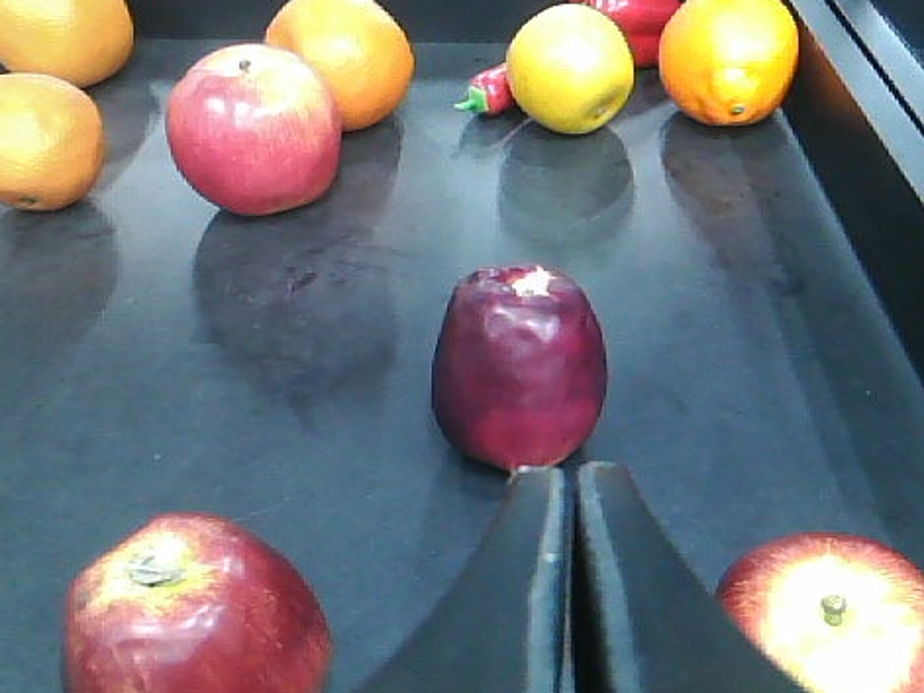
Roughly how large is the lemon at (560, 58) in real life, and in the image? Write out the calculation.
True size ~ 8.4 cm
Edges: (525, 23), (615, 113)
Size in pixels = sqrt((615 - 525)**2 + (113 - 23)**2) = 127 px
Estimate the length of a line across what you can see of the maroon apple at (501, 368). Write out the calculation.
True size ~ 7.1 cm
Edges: (432, 368), (605, 368)
Size in pixels = 605 - 432 = 173 px
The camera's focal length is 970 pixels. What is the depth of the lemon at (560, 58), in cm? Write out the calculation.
Distance = focal length * true size / size in pixels = 970 * 8.4 / 127 = 64.2 cm
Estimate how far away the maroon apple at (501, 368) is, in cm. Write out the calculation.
Distance = focal length * true size / size in pixels = 970 * 7.1 / 173 = 39.8 cm
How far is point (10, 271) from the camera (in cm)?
52.0
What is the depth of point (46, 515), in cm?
39.7
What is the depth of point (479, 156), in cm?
65.1
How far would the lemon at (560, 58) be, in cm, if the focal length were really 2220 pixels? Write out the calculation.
Distance = focal length * true size / size in pixels = 2220 * 8.4 / 127 = 146.8 cm
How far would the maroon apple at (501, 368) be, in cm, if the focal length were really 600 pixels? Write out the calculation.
Distance = focal length * true size / size in pixels = 600 * 7.1 / 173 = 24.6 cm
